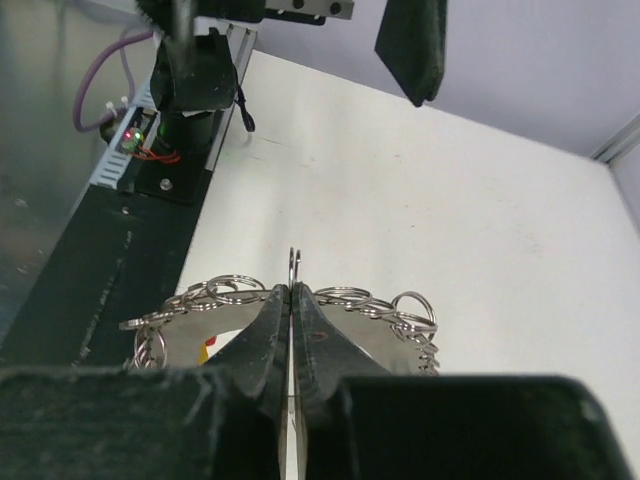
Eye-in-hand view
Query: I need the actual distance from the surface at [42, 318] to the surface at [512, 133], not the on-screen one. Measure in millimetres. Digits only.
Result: 842
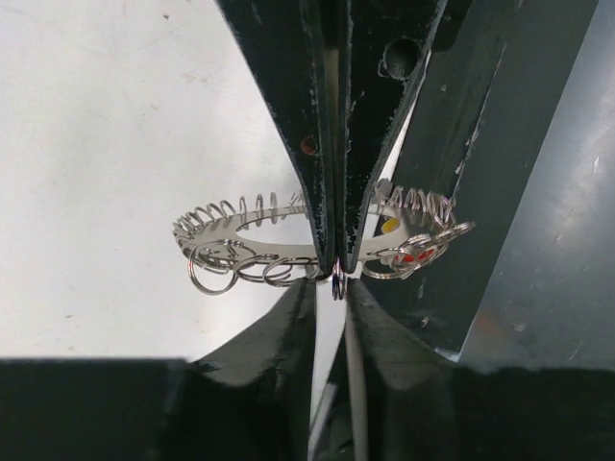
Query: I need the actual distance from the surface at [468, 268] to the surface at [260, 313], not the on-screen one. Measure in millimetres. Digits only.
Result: 211
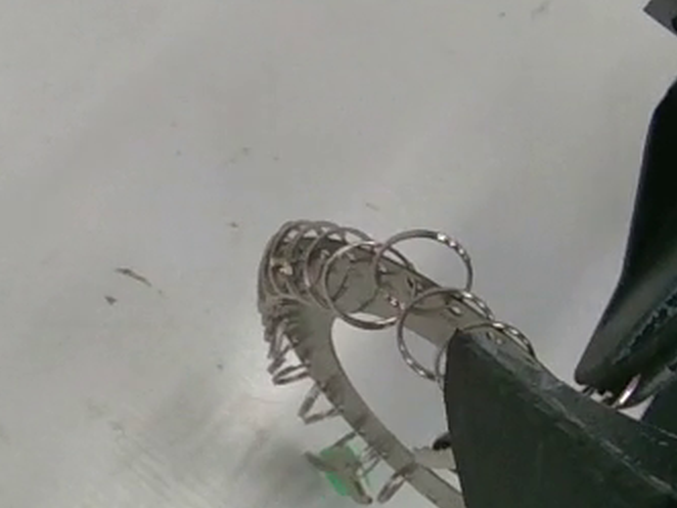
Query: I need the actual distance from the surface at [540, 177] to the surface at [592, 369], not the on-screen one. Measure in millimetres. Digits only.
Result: 309
